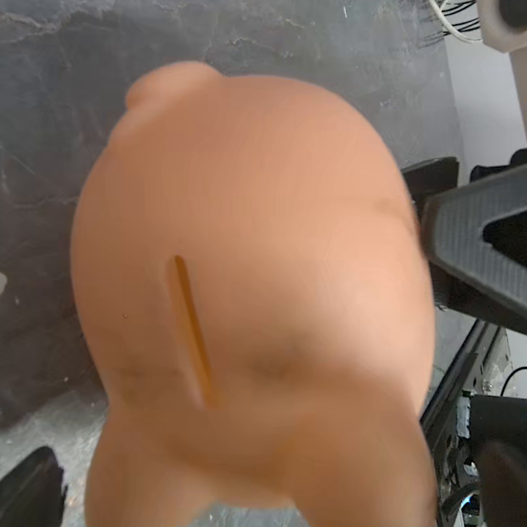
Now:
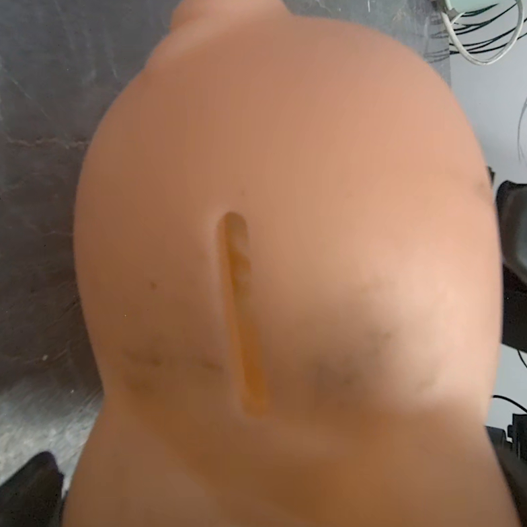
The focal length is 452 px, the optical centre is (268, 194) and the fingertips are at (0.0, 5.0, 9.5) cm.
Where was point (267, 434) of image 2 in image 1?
[224, 421]
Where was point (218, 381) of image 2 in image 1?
[182, 384]
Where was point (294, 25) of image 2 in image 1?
[223, 91]
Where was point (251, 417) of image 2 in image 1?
[211, 409]
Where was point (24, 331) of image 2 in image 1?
[46, 359]
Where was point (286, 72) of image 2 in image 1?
[209, 133]
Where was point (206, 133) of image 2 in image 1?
[151, 191]
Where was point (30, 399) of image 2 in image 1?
[57, 414]
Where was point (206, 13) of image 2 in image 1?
[150, 95]
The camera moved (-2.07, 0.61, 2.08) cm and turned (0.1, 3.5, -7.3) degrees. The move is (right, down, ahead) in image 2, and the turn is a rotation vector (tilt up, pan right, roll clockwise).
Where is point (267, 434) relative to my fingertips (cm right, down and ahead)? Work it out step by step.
In image 1: (224, 421)
Lens distortion: small
Without the rotation = (224, 421) rotated by (-0.1, -3.5, 7.3) degrees = (167, 415)
Parallax in x = 167 - 267 = -100 px
Pixels from centre = 167 - 268 = -101 px
Depth = (focal length · move right - pixels from centre · move ahead) / parallax = (452 · (-2.07) - (-101) · 2.08) / (-100) = (-935.64 - (-210.08)) / (-100) = -725.56 / (-100) = 7.3 cm
Right of the camera ≈ 0.0 cm
Down from the camera ≈ 3.6 cm
Offset = (right, down, depth) - fingertips = (0.0, 3.6, 7.3) - (0.0, 5.0, 9.5) = (0.0, -1.4, -2.2) cm
Between the fingers? no
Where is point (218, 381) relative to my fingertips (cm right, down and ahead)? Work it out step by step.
In image 1: (182, 384)
Lens distortion: small
Without the rotation = (182, 384) rotated by (-0.1, -3.5, 7.3) degrees = (129, 373)
Parallax in x = 129 - 218 = -89 px
Pixels from centre = 129 - 268 = -139 px
Depth = (focal length · move right - pixels from centre · move ahead) / parallax = (452 · (-2.07) - (-139) · 2.08) / (-89) = (-935.64 - (-289.12)) / (-89) = -646.52 / (-89) = 7.3 cm
Right of the camera ≈ -0.8 cm
Down from the camera ≈ 2.8 cm
Offset = (right, down, depth) - fingertips = (-0.8, 2.8, 7.3) - (0.0, 5.0, 9.5) = (-0.8, -2.2, -2.2) cm
Between the fingers? no
